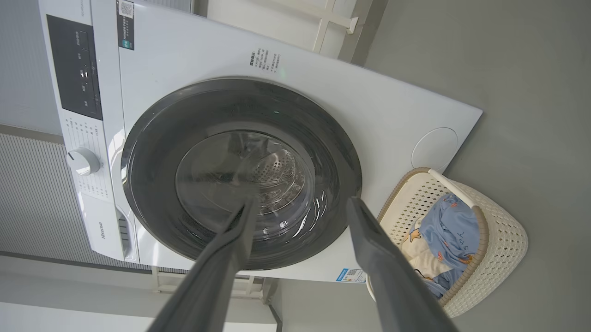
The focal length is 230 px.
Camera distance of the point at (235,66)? Its depth is about 36.7 cm.
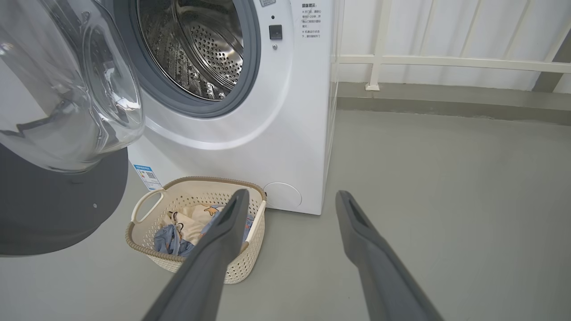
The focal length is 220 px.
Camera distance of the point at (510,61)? Its depth is about 88.6 cm.
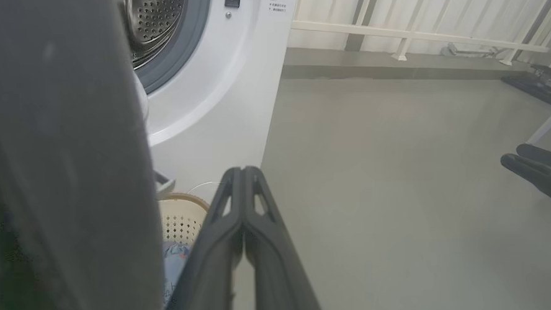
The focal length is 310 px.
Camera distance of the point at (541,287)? Its depth is about 70.4 cm.
